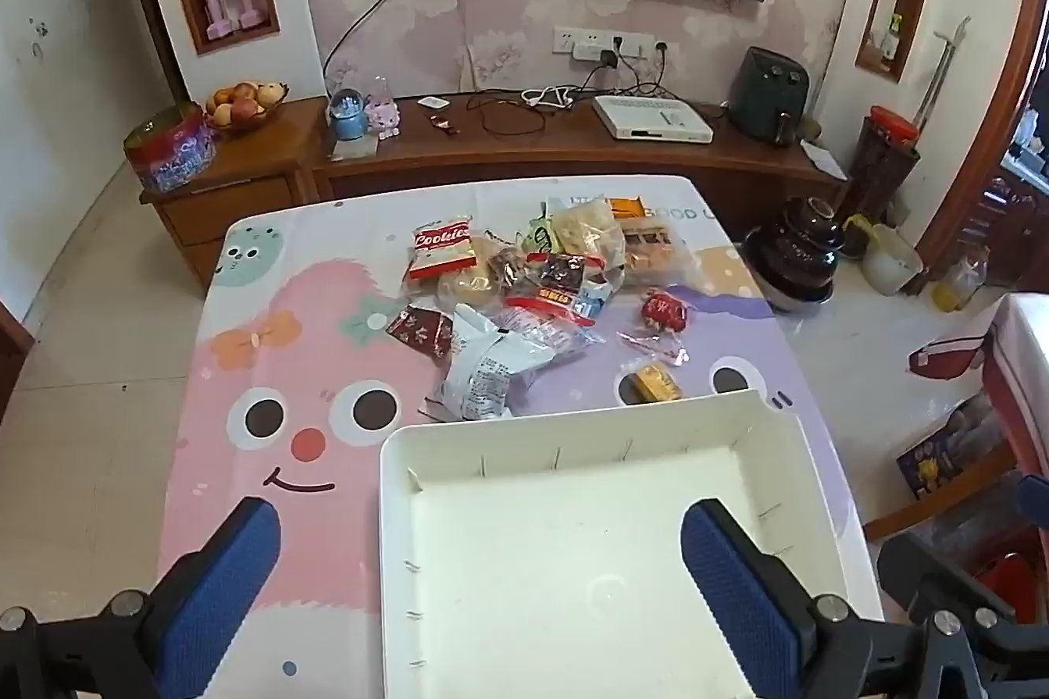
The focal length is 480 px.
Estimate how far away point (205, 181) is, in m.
1.039
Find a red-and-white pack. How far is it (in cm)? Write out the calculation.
Pixel: (440, 244)
Opposite edges: (413, 253), (471, 242)
Span in the image = √((471 − 413)² + (253 − 242)²) = 59 px
True span ≈ 6.1 cm
Distance = focal length × true span / span in the image = 480 × 6.1 / 59 = 49.6 cm
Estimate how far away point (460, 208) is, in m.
0.589
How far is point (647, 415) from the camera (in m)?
0.337
